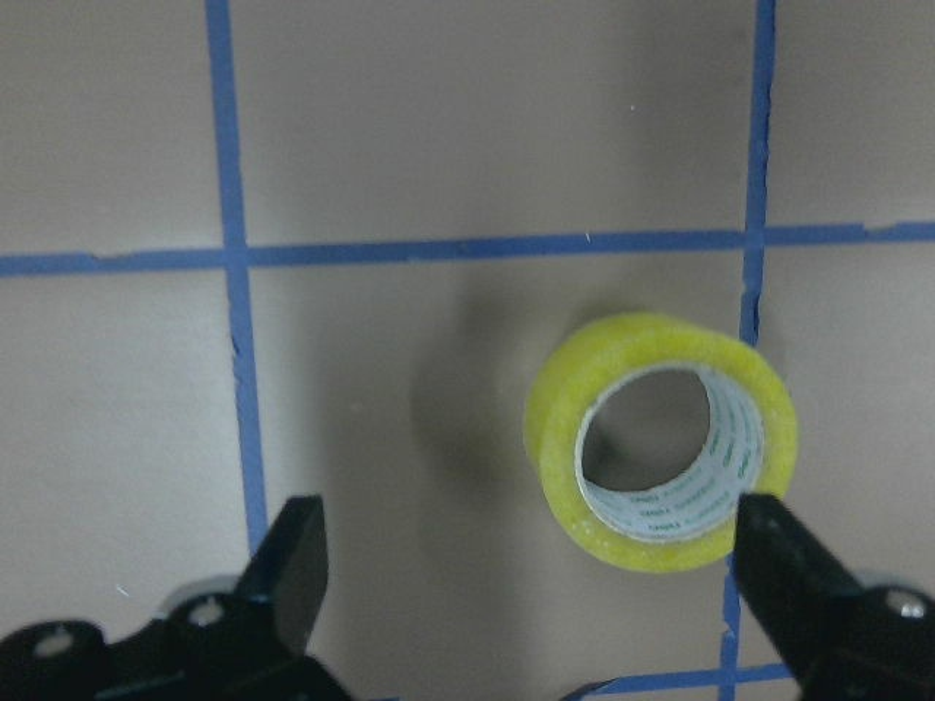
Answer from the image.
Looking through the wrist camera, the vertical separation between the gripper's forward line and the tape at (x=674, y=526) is seven centimetres down.
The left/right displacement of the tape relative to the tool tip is seven centimetres to the right.
